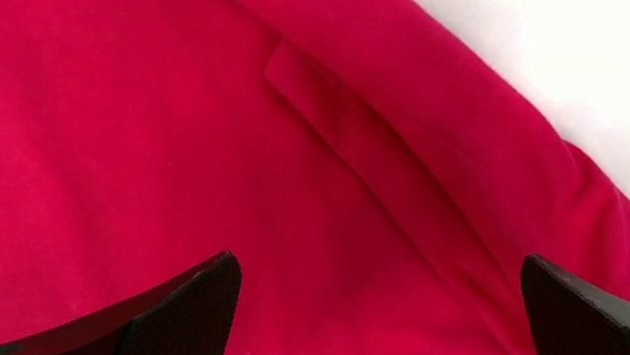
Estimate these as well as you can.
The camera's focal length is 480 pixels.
Left or right: where is the red cloth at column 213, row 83 relative to the jaws? left
Along the approach direction, how far is the red cloth past the fingertips? In cm, please. Digits only. 5.4
